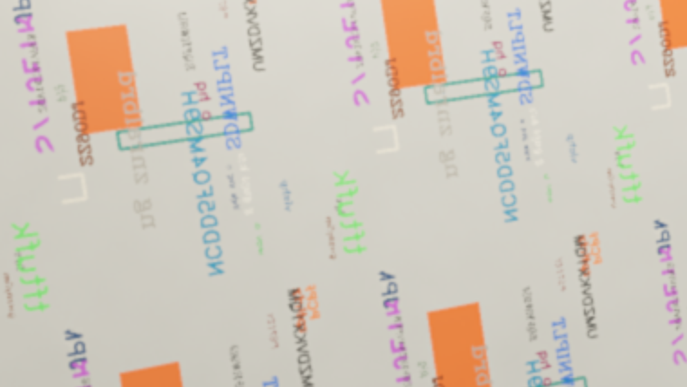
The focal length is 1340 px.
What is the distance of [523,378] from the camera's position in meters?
0.275

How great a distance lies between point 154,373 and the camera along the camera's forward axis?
24.4 cm

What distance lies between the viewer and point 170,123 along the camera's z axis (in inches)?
9.72

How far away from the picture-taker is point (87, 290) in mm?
240

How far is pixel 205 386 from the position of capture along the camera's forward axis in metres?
0.248
